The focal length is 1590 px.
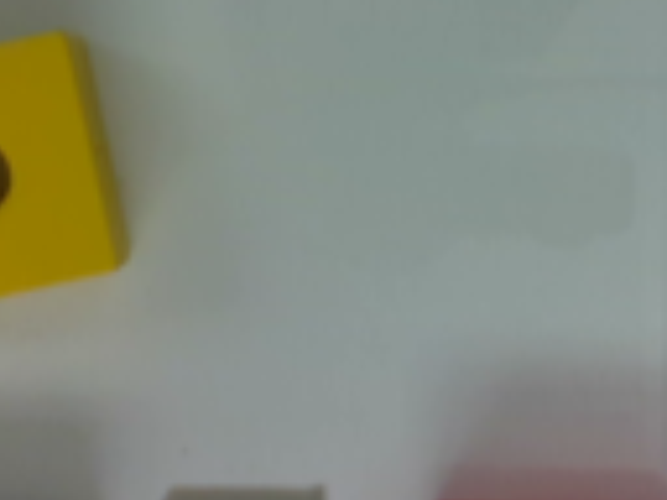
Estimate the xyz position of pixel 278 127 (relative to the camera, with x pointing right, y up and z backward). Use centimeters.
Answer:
(-1.2, 2.7, -35.2)

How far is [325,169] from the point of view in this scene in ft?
1.157

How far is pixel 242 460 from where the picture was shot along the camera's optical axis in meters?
0.360

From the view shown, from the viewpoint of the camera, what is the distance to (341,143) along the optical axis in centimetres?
35.2

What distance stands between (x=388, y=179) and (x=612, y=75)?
0.181 feet

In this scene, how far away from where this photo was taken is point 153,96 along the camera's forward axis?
0.351m

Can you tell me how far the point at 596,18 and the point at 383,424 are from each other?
0.102 meters

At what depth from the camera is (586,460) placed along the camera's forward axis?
36.0 cm

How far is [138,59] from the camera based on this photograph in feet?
1.148

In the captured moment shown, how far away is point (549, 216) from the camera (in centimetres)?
35.4

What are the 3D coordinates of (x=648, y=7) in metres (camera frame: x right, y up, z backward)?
(0.070, 0.054, -0.349)

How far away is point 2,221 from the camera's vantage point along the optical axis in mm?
325

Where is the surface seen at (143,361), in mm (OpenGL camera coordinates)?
(-42, -24, -357)

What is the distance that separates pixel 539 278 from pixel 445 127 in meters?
0.040

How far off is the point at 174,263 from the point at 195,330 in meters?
0.016

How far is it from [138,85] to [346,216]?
0.054 m

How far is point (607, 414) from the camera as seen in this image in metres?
0.359

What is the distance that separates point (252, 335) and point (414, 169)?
51mm
